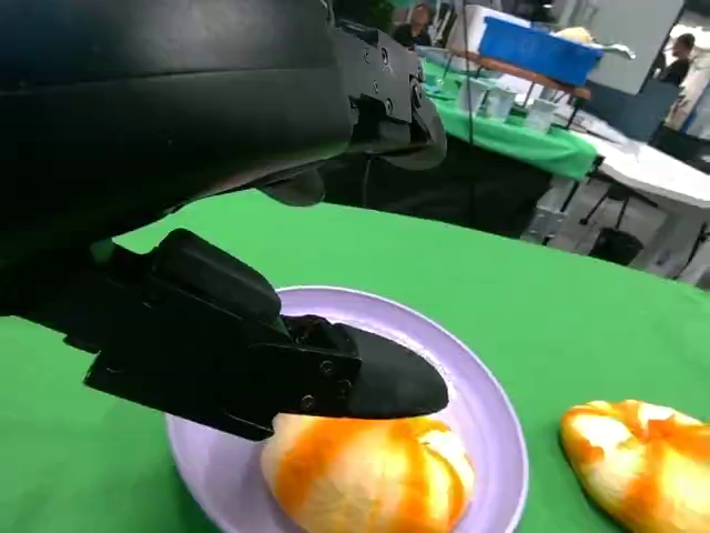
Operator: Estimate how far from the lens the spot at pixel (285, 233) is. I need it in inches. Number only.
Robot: 16.8
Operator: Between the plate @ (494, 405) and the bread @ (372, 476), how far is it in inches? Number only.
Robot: 4.7
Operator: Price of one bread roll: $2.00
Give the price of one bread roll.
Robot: $2.00
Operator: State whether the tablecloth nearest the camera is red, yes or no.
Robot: No, the tablecloth nearest the camera is green.
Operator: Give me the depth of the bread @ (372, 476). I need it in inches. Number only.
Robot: 7.3
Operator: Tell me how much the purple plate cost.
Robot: Can't tell from the photo.
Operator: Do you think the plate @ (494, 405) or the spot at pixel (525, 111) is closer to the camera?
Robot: plate @ (494, 405)
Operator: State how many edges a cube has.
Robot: A cube has 12 edges.
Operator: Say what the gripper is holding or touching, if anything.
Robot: The gripper is right over a bread-like item on a plate, but it's not clear whether it is touching it.
